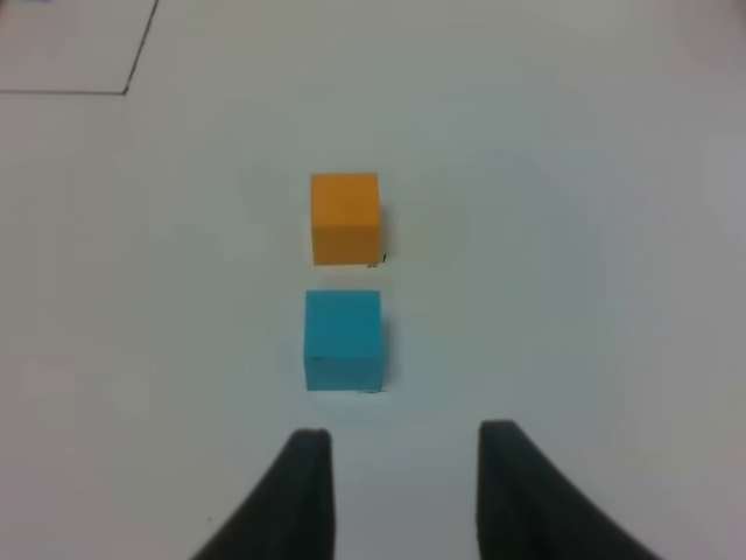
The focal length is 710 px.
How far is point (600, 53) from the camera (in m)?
0.566
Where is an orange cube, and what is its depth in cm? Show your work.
Pixel: (345, 209)
Edge pixels: (346, 174), (346, 264)
Size in the image = 264 - 174 = 90 px
True size ≈ 5.5 cm
Depth = focal length · true size / size in the image = 710 · 5.5 / 90 = 43.4 cm
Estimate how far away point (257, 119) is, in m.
0.512
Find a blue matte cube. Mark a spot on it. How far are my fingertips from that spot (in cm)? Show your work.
Where the fingertips would meet: pixel (390, 457), depth ≈ 12.0 cm
Blue matte cube: pixel (343, 352), depth ≈ 36.1 cm
Forward = object depth - fingertip depth = 36.1 - 12.0 = 24.1 cm
Right of the fingertips ≈ -1.9 cm
Down from the fingertips ≈ 0.7 cm
Total distance = √(forward² + right² + down²) = √(24.1² + (-1.9)² + 0.7²) = 24.2 cm
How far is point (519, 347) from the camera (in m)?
0.412
